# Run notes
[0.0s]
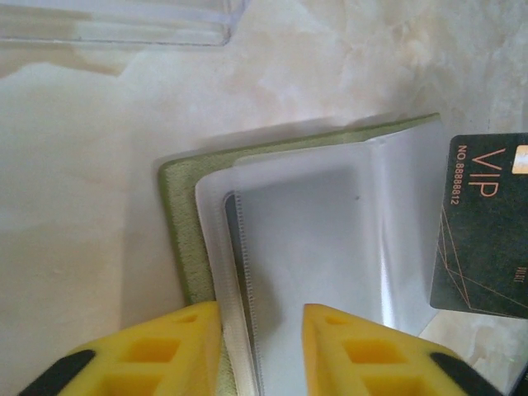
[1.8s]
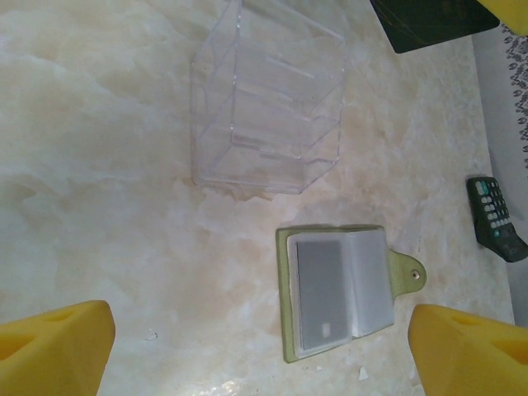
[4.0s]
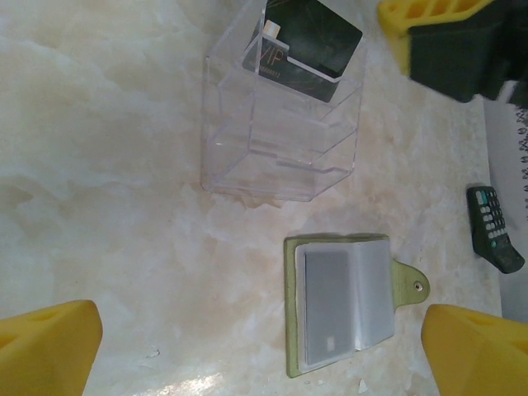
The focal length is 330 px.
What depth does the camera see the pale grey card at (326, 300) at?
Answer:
about 0.268m
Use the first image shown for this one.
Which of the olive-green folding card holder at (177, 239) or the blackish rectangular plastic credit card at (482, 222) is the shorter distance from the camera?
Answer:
the olive-green folding card holder
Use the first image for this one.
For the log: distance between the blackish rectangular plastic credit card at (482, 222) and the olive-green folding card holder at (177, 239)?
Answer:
about 0.121m
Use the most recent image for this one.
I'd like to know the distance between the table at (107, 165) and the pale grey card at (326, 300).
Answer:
about 0.195m
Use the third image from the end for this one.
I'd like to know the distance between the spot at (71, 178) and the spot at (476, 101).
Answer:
about 0.240m
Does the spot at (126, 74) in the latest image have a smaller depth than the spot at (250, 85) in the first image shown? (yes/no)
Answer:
no
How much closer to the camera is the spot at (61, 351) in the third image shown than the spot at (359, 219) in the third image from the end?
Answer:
0.048m
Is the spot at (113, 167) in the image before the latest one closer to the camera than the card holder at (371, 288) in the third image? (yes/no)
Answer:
yes
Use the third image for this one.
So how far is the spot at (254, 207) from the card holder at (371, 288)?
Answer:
about 0.156m
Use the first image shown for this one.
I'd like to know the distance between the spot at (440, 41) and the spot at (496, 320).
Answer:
about 0.214m
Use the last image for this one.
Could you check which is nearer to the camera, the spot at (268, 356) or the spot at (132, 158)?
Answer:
the spot at (132, 158)
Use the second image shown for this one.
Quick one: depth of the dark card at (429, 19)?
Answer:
about 0.175m
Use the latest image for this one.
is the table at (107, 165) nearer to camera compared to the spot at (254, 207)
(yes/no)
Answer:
yes
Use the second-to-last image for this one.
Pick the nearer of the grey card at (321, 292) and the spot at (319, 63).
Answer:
the grey card at (321, 292)
